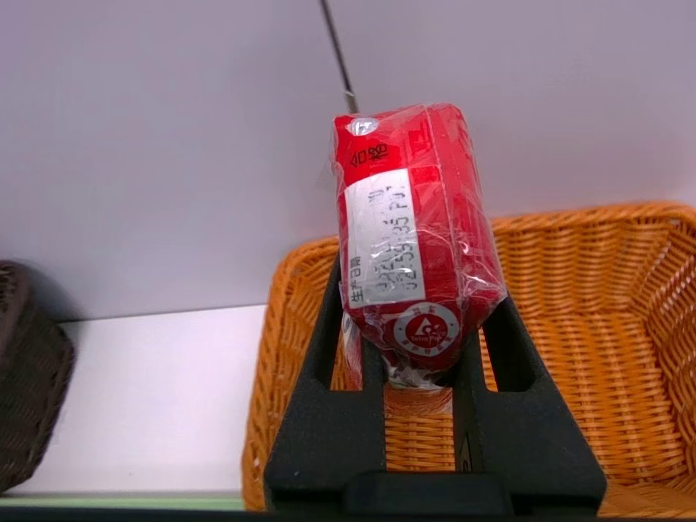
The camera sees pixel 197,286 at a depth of 17in.
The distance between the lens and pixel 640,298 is 13in.
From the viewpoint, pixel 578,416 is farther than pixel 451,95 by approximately 2in.
